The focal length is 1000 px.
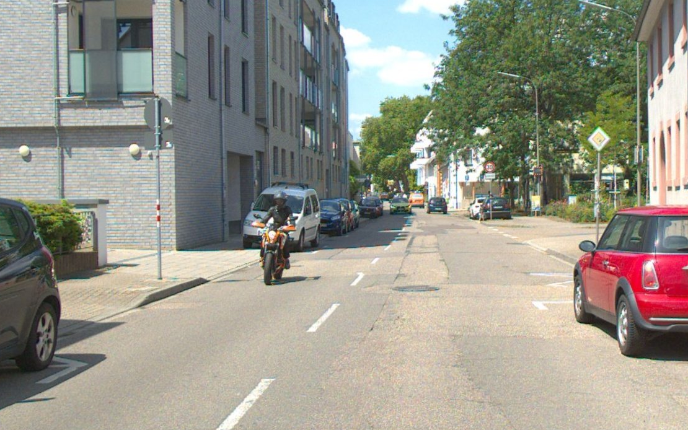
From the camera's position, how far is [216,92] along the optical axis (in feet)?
109

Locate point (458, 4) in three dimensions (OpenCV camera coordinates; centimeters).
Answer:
(809, -1423, 7048)

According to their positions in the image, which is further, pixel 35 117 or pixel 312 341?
pixel 35 117

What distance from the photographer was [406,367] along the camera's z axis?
9.12 m

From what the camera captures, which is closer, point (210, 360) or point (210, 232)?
point (210, 360)

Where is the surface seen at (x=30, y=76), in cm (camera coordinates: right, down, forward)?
(-849, -360, 2782)

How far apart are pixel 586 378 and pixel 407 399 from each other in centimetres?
191

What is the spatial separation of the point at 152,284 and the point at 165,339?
6.82 m

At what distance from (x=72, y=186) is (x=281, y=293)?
12.8m

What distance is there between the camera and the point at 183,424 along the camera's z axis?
7231 mm

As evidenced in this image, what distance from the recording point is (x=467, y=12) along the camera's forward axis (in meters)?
69.3

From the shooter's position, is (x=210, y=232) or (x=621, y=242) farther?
(x=210, y=232)

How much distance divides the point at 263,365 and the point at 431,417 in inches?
115

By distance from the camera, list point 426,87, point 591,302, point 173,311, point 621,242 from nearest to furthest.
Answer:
1. point 621,242
2. point 591,302
3. point 173,311
4. point 426,87

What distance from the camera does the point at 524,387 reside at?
8.10 metres

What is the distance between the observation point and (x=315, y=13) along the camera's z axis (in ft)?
213

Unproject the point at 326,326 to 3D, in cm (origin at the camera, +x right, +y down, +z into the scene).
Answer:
(-21, 129, 1217)

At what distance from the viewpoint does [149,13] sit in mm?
29591

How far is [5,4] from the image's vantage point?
27.8 meters

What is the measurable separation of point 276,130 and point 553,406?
132 ft

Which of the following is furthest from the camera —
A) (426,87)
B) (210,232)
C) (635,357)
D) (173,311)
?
(426,87)

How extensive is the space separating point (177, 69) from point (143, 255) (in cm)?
531

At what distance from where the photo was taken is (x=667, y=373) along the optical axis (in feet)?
28.5
